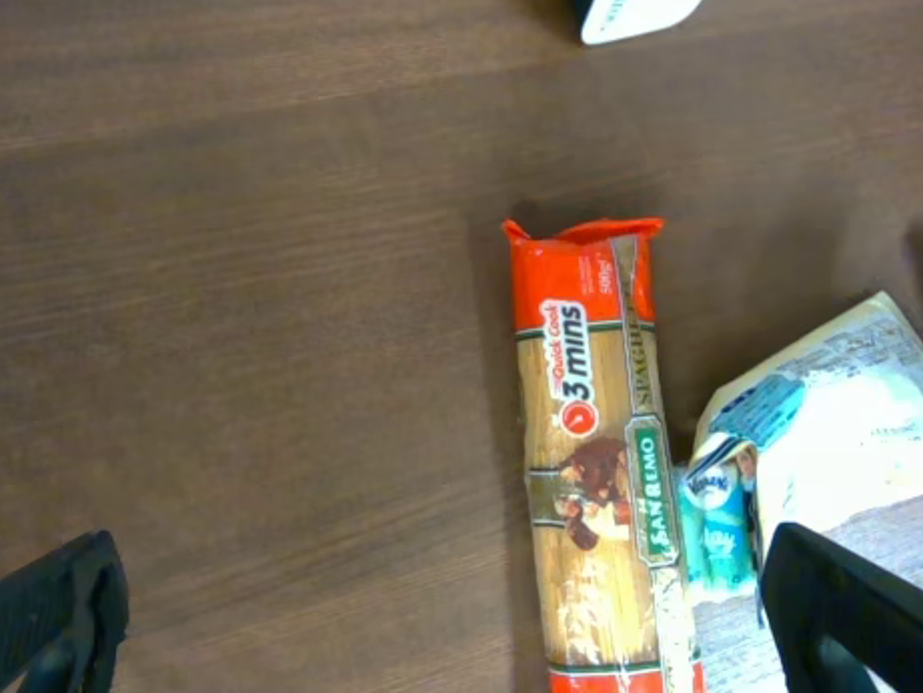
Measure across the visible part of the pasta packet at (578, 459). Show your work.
Actual span: about 7.8 cm
Edges: (527, 464), (666, 451)
Span in the image = sqrt((666 - 527)^2 + (464 - 451)^2) = 140 px
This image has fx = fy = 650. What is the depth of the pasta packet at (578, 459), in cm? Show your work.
Depth = focal length * actual span / span in the image = 650 * 7.8 / 140 = 36.2 cm
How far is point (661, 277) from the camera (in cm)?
42.1
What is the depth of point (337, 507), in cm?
36.1
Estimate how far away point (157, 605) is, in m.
0.34
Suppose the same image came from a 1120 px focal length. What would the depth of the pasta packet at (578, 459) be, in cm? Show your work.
Depth = focal length * actual span / span in the image = 1120 * 7.8 / 140 = 62.4 cm
